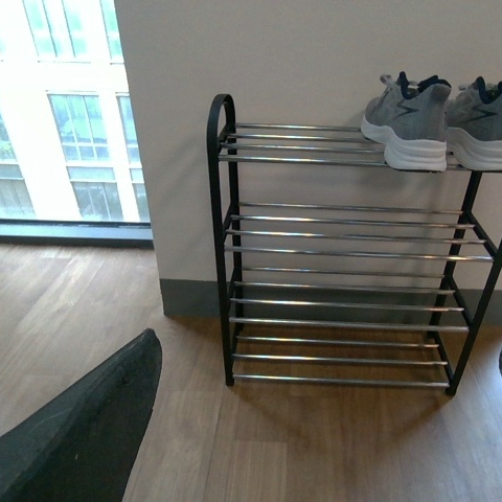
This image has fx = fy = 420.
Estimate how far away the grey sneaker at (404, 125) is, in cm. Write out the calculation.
Actual size: about 12.6 cm
Endpoints: (402, 168), (407, 80)
Apparent size = sqrt((407 - 402)^2 + (168 - 80)^2) = 88 px
Depth = focal length * actual size / apparent size = 420 * 12.6 / 88 = 60.1 cm
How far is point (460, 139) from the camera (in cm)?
58.0
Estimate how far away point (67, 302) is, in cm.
109.1
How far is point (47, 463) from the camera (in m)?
0.061
